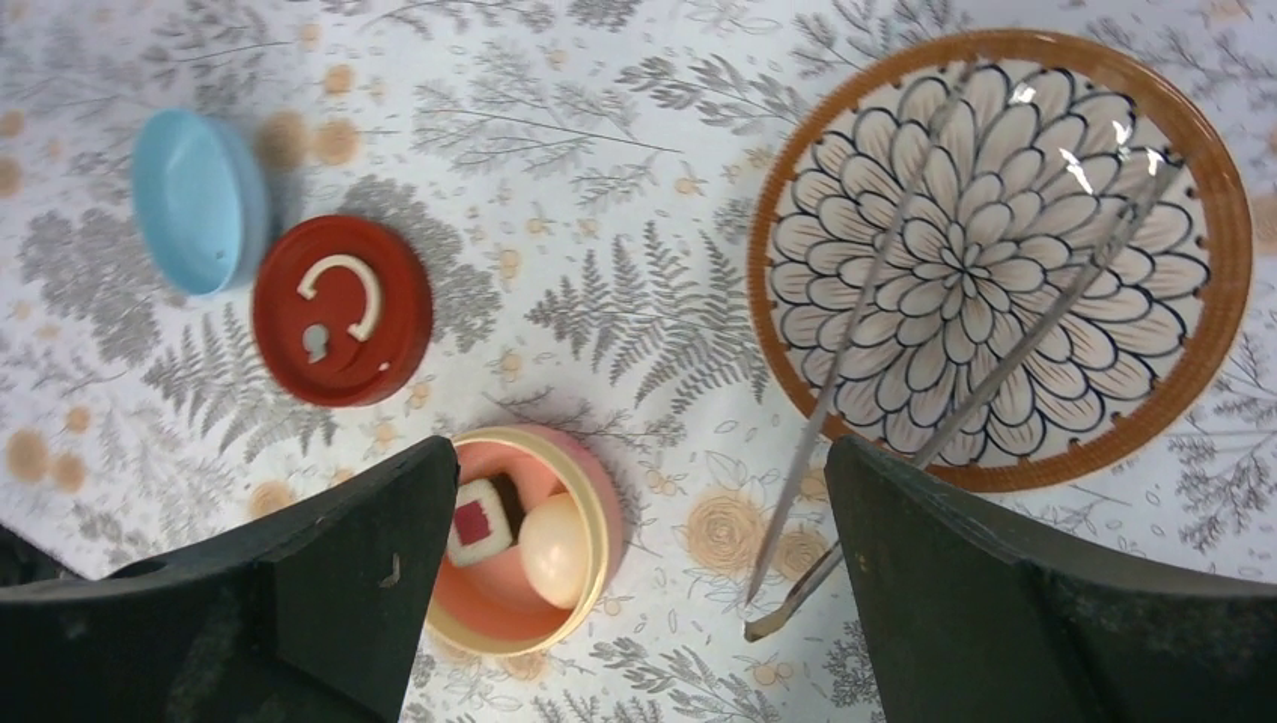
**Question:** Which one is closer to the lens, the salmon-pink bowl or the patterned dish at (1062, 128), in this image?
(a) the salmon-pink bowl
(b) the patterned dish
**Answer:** b

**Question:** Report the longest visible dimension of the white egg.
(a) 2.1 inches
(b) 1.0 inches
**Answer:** a

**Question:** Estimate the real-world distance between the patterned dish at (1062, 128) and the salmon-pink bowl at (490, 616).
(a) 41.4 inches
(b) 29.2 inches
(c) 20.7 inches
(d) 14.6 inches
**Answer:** d

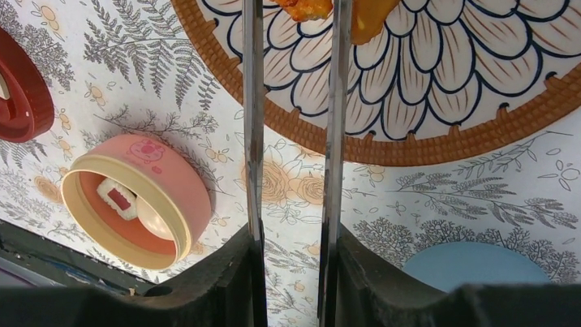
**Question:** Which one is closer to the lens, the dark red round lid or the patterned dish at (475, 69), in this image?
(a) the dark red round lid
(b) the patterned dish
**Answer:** b

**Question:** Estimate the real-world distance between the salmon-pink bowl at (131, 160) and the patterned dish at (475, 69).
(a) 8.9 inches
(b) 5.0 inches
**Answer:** a

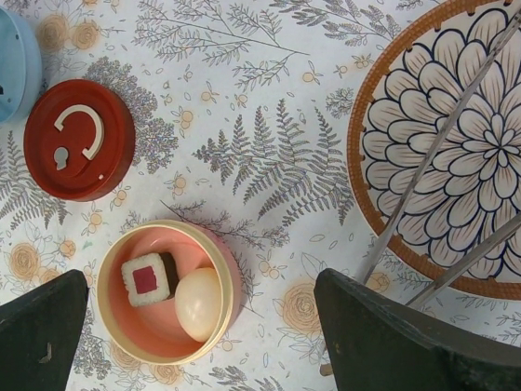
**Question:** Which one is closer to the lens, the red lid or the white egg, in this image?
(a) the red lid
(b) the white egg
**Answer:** b

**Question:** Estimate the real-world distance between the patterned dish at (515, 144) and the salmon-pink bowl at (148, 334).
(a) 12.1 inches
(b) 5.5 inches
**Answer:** a

